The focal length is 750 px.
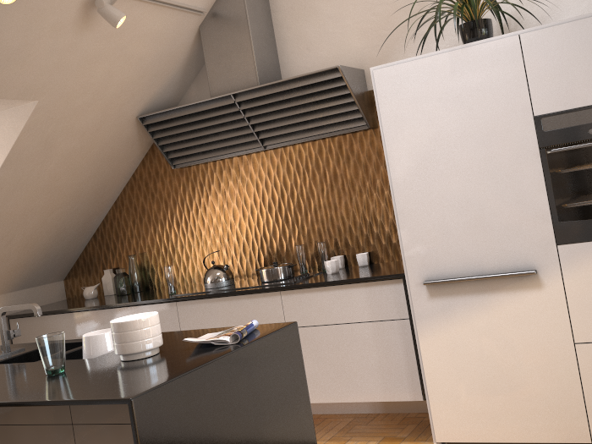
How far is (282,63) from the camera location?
4868mm

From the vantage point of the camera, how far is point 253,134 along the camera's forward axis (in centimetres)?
490

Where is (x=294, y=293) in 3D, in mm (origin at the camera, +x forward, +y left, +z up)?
(4309, 7, -407)

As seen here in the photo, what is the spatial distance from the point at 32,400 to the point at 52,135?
98.0 inches

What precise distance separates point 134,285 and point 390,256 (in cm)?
198

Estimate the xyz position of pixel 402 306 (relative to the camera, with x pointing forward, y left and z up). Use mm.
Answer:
(3998, -567, -445)

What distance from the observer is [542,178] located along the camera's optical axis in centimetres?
341

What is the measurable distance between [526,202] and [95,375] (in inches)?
80.1

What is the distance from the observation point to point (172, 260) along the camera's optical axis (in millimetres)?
5464

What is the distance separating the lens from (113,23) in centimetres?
385

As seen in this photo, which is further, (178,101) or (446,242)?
(178,101)

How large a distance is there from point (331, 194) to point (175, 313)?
123 centimetres

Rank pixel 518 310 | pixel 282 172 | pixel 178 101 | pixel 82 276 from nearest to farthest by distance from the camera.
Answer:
pixel 518 310, pixel 282 172, pixel 178 101, pixel 82 276

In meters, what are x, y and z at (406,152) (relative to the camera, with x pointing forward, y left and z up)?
(3.71, -0.55, 0.35)

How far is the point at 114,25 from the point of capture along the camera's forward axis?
3865mm

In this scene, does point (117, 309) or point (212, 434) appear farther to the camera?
point (117, 309)

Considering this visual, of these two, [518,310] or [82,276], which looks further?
[82,276]

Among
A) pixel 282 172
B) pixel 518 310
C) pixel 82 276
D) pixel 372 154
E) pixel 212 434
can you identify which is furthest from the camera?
pixel 82 276

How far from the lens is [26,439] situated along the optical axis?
2.91 metres

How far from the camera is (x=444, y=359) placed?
3727 mm

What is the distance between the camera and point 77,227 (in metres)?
5.55

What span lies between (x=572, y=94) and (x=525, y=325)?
108 cm

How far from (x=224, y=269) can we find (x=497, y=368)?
1.91m
